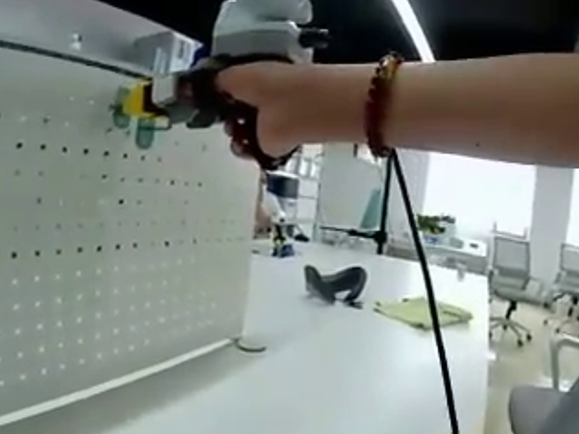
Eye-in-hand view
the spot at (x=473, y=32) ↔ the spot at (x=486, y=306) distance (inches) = 133.8
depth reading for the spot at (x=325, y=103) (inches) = 9.2
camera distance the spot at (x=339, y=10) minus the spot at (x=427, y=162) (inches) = -76.1
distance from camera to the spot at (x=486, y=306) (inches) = 44.6
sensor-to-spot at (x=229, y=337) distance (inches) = 24.6
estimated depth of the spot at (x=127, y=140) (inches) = 15.7
